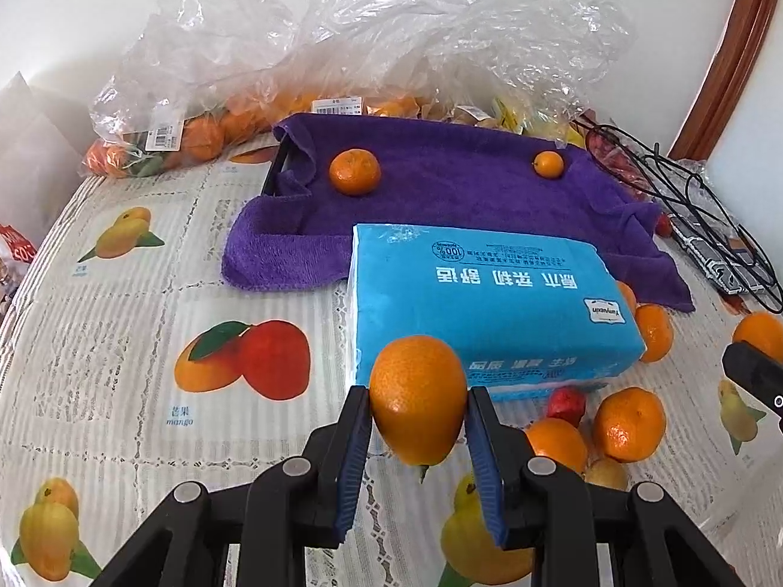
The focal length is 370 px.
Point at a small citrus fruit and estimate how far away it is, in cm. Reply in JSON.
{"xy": [355, 170], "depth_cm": 27.7}
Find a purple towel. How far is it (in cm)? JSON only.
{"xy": [445, 173], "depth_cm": 35.0}
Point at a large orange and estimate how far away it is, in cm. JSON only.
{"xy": [631, 418], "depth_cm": 16.4}
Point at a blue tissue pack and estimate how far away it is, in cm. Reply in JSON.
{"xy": [534, 316], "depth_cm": 16.7}
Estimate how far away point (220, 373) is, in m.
0.18
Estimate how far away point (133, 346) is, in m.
0.18
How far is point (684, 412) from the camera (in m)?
0.21
